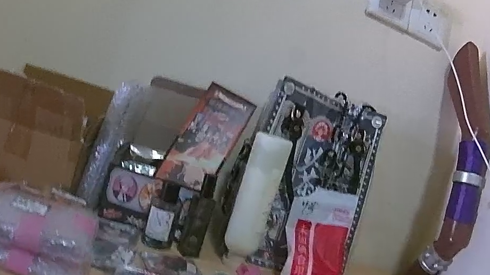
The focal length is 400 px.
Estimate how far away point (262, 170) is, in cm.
56.1
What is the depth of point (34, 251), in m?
0.409
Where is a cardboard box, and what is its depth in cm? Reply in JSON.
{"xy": [34, 127], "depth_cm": 58.8}
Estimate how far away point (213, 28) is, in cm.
68.3
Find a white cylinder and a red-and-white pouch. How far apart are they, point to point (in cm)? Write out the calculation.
White cylinder: at (258, 191), depth ≈ 56.8 cm
Red-and-white pouch: at (319, 247), depth ≈ 56.8 cm
Difference across the image ≈ 12.6 cm
Depth difference = 56.8 - 56.8 = 0.0 cm
Straight-line distance = √(difference across the image² + depth difference²) = √(12.6² + 0.0²) = 12.6 cm
